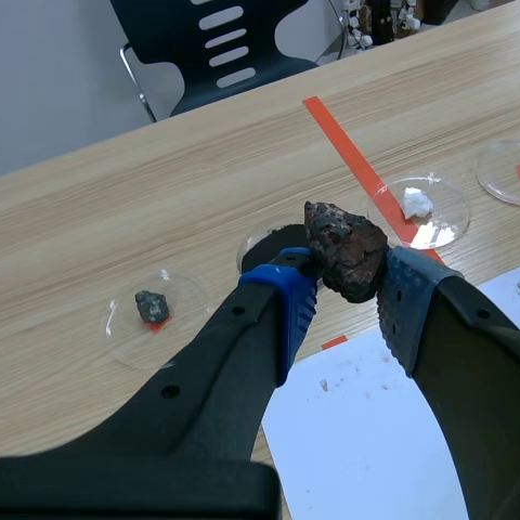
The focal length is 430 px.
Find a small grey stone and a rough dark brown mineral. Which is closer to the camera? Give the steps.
Small grey stone: at (152, 307), depth ≈ 34.6 cm
Rough dark brown mineral: at (346, 249), depth ≈ 13.4 cm
Depths: 13.4 < 34.6
Answer: rough dark brown mineral
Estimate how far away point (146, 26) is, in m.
0.92
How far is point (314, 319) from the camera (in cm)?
33.9
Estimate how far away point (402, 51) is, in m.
0.56
